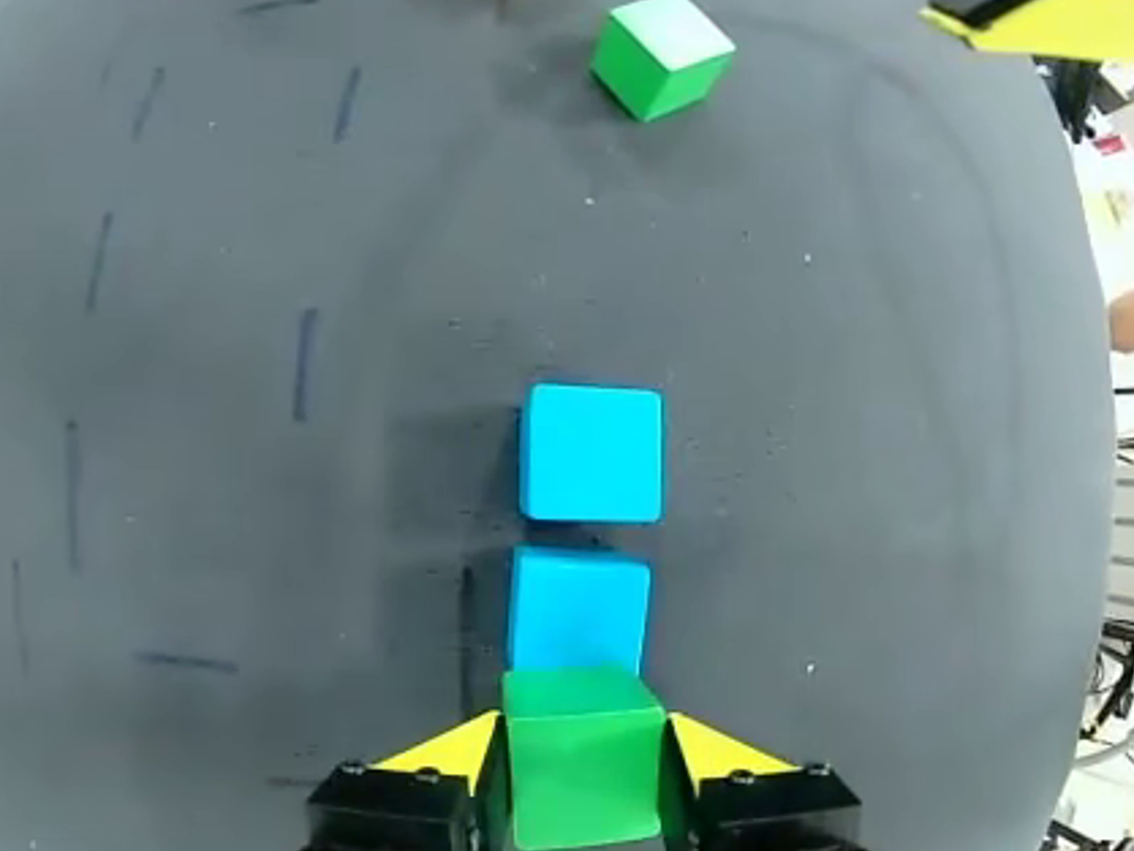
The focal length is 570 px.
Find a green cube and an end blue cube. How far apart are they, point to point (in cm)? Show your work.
Green cube: at (662, 55), depth ≈ 12.6 cm
End blue cube: at (591, 439), depth ≈ 12.7 cm
Offset in the image plane ≈ 11.6 cm
Depth offset = 12.7 - 12.6 = 0.1 cm
Distance = √(offset in the image plane² + depth offset²) = √(11.6² + 0.1²) = 11.6 cm
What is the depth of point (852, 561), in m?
0.176
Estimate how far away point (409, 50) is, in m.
0.141
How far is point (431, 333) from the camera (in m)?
0.148
